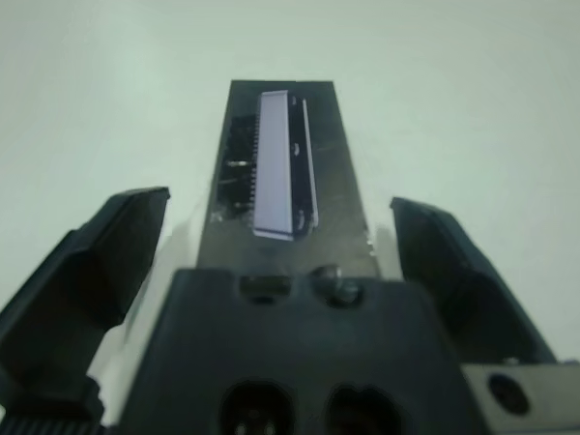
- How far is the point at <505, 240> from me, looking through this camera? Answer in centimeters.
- Depth: 13.0 cm.
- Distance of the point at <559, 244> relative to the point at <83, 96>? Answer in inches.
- roughly 11.5 in
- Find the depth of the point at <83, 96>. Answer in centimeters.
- It's roughly 19.8 cm from the lens.
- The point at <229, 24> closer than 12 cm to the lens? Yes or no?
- No.
